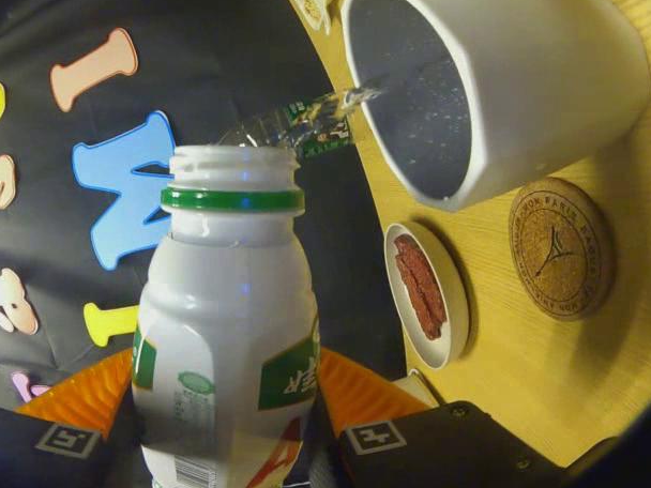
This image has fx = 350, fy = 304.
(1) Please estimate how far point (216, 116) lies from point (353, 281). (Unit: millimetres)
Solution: 510 mm
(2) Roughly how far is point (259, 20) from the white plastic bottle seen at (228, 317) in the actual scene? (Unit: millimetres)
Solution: 845 mm
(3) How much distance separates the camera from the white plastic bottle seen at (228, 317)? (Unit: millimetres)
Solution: 84 mm
